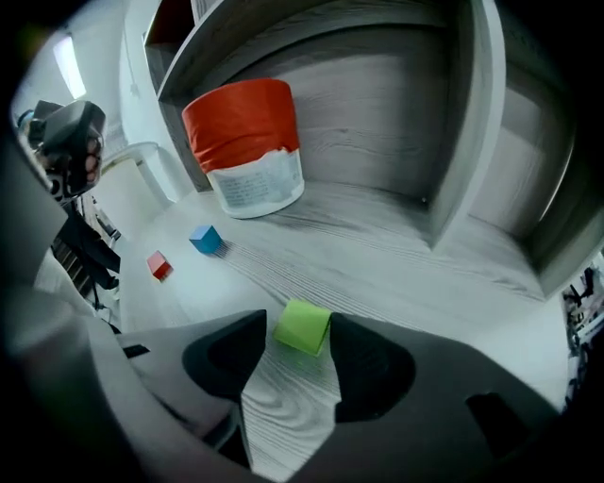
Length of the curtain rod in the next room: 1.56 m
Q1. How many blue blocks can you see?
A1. There is one blue block.

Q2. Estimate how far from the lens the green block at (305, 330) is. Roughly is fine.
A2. 10 cm

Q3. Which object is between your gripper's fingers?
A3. The green block is between my gripper's fingers.

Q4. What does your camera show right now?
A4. My gripper is at a small green block on a pale wood-grain surface, with a blue block, a red block and a red-and-white container nearby and a grey wooden shelf behind.

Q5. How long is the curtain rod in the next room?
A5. The curtain rod in the next room is 1.56 m long.

